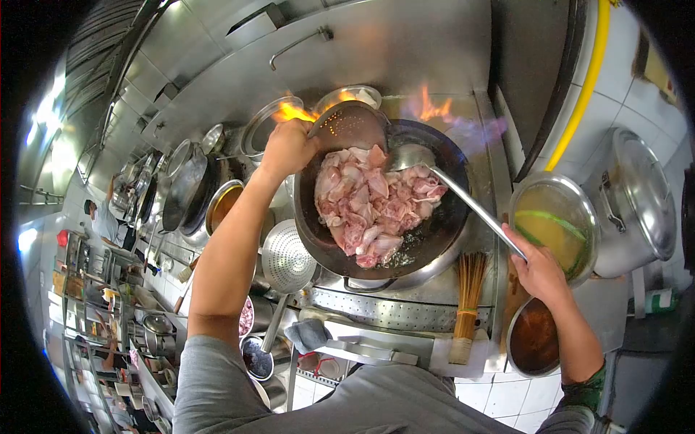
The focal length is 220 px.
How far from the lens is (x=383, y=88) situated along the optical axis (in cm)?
91.3

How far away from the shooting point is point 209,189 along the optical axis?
905mm

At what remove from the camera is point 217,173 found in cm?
93.0

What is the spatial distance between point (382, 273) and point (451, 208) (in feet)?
0.738

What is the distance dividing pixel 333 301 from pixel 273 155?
1.703 ft

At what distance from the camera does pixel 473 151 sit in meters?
0.685

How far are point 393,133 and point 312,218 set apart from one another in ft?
1.123

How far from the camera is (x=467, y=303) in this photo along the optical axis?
481 mm

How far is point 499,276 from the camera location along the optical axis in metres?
0.513

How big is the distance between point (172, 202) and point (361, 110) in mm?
1246

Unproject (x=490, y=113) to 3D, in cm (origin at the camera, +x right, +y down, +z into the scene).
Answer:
(52.4, -42.9, 71.8)

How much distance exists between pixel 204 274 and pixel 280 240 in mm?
509

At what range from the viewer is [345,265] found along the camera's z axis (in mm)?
506

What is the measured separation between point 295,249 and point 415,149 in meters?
0.514

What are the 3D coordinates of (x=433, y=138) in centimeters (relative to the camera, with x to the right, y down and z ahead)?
(20.6, -23.3, 59.0)

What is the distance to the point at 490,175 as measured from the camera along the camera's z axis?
0.650 m

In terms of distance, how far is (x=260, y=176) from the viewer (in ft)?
0.926

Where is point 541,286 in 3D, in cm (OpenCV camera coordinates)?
(28.6, 10.8, 25.7)
